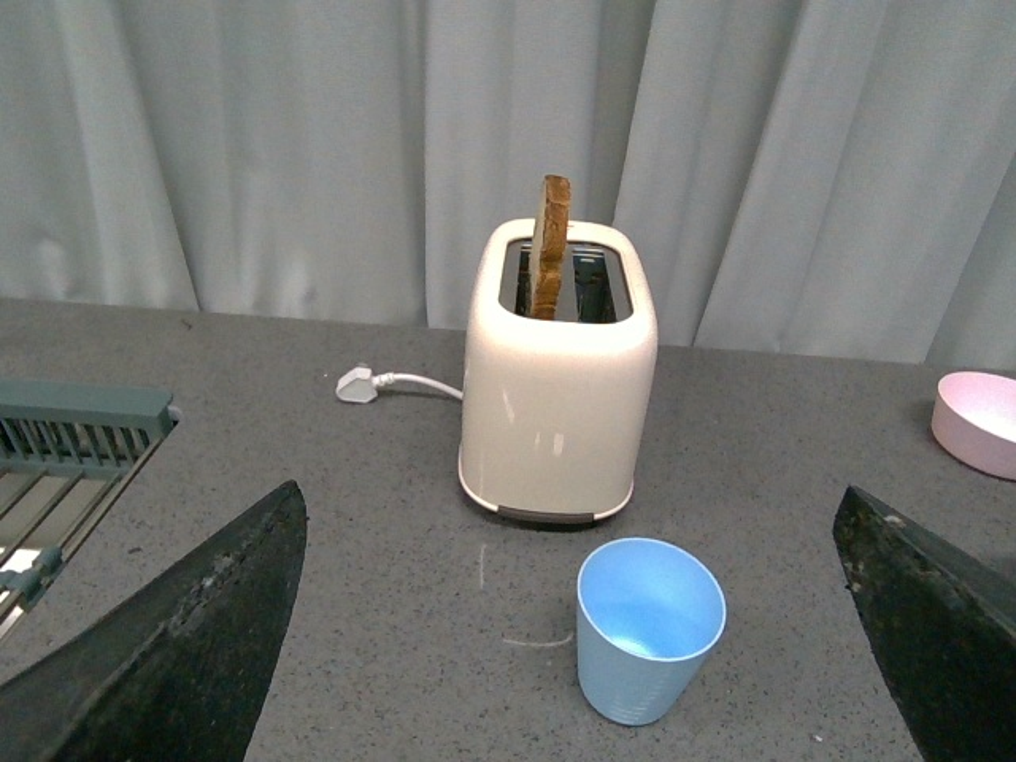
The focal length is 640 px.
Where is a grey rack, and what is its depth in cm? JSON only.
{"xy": [75, 440], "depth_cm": 57.8}
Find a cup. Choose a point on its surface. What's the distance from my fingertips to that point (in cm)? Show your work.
Where the fingertips would meet: pixel (571, 505), depth ≈ 10.2 cm
Cup: pixel (651, 602), depth ≈ 37.4 cm
Ahead = object depth − fingertip depth = 37.4 − 10.2 = 27.2 cm
Right of the fingertips ≈ 7.5 cm
Down from the fingertips ≈ 10.7 cm
Straight-line distance = √(ahead² + right² + down²) = √(27.2² + 7.5² + 10.7²) = 30.2 cm
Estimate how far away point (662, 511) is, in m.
0.498
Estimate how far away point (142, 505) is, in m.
0.478
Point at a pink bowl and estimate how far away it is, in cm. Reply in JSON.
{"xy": [989, 443], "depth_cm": 53.8}
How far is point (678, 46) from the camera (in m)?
0.554
